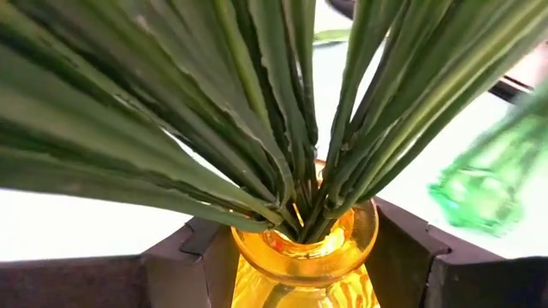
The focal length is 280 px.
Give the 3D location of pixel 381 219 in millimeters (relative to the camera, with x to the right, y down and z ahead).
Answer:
(30, 19, 82)

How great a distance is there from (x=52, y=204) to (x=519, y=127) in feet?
1.041

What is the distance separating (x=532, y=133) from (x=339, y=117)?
14.0 cm

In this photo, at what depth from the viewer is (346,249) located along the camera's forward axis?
82 millimetres

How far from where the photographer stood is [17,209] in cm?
21.4

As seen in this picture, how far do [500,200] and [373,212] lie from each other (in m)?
0.143

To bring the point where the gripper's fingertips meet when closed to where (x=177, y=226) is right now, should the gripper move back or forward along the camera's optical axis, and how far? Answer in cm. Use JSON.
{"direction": "forward", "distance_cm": 9.0}

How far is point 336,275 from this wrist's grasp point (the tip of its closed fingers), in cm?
3.5

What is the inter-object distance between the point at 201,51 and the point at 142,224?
0.184 m

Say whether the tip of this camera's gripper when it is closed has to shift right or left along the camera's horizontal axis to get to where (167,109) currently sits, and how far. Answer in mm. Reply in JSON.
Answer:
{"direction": "left", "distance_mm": 33}

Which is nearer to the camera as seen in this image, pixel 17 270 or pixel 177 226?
pixel 17 270

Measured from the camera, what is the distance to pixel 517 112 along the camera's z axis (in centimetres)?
14.5

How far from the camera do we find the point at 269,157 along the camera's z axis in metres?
0.070

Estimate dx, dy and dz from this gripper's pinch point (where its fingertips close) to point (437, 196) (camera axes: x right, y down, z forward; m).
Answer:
(0.103, 0.011, 0.088)

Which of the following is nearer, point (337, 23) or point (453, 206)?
point (453, 206)

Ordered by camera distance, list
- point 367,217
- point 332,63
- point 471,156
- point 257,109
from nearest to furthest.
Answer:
point 257,109 → point 367,217 → point 471,156 → point 332,63

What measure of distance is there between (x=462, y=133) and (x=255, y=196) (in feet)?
0.831

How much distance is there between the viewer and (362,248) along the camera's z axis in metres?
0.081

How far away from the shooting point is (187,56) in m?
0.054

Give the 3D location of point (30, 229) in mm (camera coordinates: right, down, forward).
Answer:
(-182, 55, 202)

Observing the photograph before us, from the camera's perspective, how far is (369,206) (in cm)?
8.8

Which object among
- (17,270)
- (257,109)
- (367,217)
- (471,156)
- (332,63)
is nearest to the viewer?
(17,270)

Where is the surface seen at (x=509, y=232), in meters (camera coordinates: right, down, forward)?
(0.156, 0.053, 0.187)

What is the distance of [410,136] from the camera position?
6.6 cm

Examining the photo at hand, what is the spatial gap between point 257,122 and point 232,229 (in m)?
0.032

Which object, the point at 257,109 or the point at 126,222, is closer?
the point at 257,109

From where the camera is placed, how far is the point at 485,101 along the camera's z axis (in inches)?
11.13
